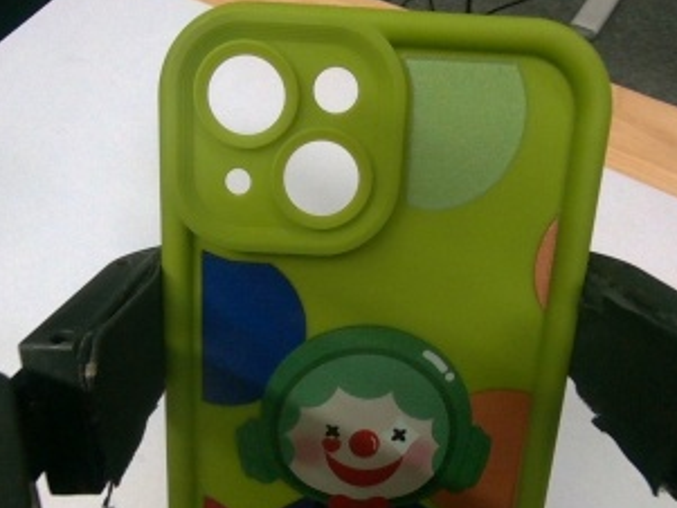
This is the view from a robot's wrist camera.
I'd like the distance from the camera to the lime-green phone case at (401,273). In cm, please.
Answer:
8.0cm
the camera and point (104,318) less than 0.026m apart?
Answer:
no
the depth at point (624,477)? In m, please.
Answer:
0.239m
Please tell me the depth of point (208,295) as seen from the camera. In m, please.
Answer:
0.081m
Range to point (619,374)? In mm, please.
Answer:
75mm
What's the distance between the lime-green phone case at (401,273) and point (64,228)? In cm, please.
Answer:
29.1cm
